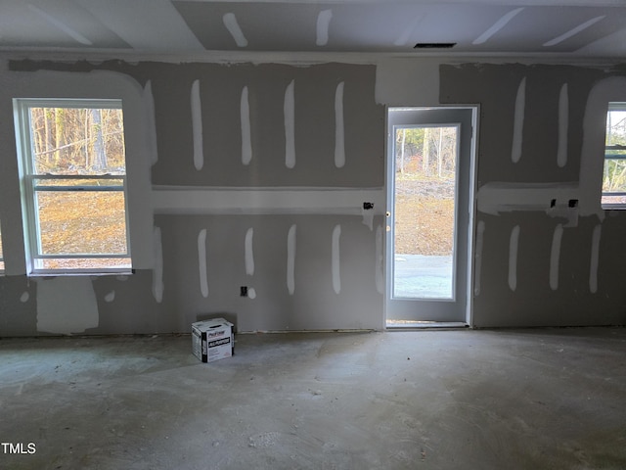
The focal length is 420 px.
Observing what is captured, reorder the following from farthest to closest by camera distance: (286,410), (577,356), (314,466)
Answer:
(577,356), (286,410), (314,466)

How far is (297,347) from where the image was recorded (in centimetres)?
366

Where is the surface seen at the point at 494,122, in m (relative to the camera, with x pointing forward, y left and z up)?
(3.86, -1.68, 1.04)

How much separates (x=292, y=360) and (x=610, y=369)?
2454 mm

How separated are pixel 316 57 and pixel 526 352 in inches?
123

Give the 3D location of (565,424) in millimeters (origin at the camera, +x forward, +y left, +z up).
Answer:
(2502, -1517, -1136)

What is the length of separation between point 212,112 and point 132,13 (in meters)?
1.14

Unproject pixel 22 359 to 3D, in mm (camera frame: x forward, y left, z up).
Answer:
(3422, 2380, -1024)

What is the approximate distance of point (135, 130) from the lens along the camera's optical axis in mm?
3717

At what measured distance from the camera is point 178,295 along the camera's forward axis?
12.9ft

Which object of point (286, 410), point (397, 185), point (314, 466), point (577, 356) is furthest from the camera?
point (397, 185)

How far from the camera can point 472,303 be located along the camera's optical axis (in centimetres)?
404

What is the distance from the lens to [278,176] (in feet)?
12.6

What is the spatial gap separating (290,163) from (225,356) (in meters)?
1.79

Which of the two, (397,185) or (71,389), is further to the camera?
(397,185)

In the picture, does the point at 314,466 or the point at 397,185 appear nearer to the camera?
the point at 314,466

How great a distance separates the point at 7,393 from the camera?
2.89m

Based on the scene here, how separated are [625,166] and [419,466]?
366 cm

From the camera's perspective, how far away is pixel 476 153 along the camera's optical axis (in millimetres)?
3877

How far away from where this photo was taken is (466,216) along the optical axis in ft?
13.2

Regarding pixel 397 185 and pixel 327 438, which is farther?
pixel 397 185

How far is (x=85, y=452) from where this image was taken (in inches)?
89.1

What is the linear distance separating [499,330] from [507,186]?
1380 millimetres
